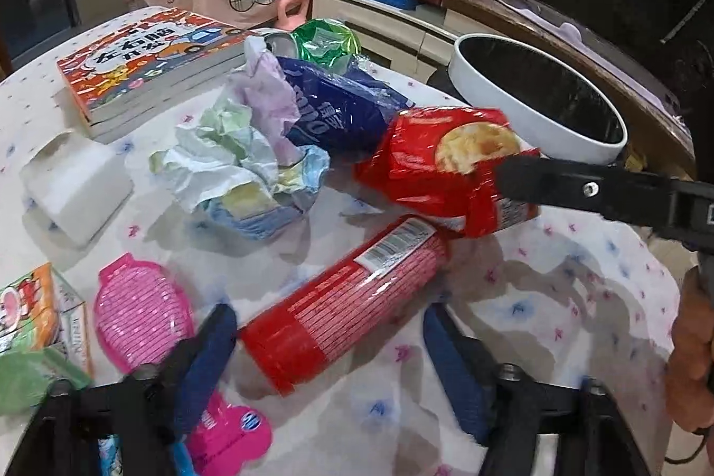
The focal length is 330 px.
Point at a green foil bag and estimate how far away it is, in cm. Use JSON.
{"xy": [327, 43], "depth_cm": 23.7}
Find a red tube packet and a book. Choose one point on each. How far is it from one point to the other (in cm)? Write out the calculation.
Red tube packet: pixel (343, 305), depth ~ 10.8 cm
Book: pixel (153, 62), depth ~ 21.2 cm
Offset across the image ~ 21.4 cm
Depth offset = 21.2 - 10.8 = 10.4 cm
Total distance = sqrt(offset across the image**2 + depth offset**2) = sqrt(21.4**2 + 10.4**2) = 23.8 cm
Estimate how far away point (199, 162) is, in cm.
11.4
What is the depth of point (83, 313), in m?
0.118
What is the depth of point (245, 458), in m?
0.090
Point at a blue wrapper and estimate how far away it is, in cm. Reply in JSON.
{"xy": [338, 109], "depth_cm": 15.1}
